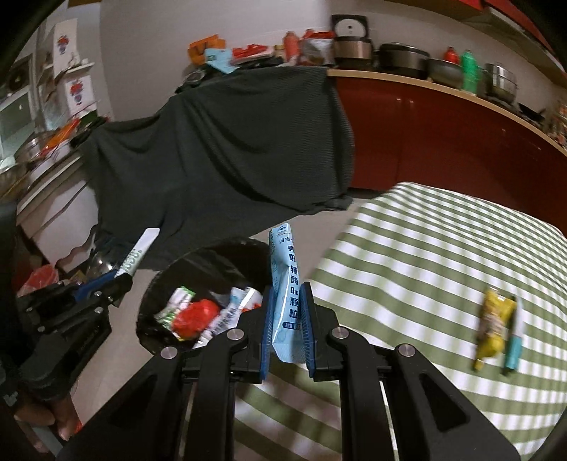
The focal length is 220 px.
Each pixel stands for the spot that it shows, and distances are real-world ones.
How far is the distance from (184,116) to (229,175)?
519 mm

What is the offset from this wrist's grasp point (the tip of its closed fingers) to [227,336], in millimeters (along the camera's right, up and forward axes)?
(-24, -1, -54)

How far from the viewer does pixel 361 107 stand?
917mm

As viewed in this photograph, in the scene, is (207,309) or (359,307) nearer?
(359,307)

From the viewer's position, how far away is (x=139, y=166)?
1102 mm

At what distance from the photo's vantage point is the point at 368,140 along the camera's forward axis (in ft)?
3.370

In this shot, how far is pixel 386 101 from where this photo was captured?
0.857 metres

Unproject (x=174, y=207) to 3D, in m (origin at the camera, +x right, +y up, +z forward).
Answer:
(-0.706, 0.193, 1.231)

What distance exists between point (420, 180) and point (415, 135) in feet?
0.929

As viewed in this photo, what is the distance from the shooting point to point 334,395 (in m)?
0.113

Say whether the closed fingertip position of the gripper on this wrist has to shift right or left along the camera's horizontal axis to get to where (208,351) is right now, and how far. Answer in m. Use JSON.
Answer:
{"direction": "left", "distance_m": 0.029}

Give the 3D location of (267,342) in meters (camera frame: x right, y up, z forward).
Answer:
(-0.008, -0.040, 0.078)

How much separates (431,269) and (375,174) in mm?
1122

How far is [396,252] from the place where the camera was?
0.201 metres

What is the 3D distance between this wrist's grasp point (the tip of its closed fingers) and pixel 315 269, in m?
0.075

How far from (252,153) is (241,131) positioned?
150mm

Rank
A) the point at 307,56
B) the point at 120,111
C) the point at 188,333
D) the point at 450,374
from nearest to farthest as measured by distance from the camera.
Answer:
the point at 450,374 → the point at 188,333 → the point at 307,56 → the point at 120,111

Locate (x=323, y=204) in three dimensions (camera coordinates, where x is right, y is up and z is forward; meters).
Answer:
(0.210, 0.195, 1.249)

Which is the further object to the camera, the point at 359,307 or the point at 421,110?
the point at 421,110

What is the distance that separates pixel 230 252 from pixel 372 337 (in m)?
0.272

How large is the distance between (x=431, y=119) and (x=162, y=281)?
1296mm

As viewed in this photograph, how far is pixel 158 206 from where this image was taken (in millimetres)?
1182

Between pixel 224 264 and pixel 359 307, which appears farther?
pixel 224 264

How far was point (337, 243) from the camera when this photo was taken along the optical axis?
0.723ft

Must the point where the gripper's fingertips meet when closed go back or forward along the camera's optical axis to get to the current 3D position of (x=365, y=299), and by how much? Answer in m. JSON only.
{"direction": "forward", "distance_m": 0.036}

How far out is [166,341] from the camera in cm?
21.8

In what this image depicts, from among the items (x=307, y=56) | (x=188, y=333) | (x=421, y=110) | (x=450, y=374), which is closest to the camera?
(x=450, y=374)
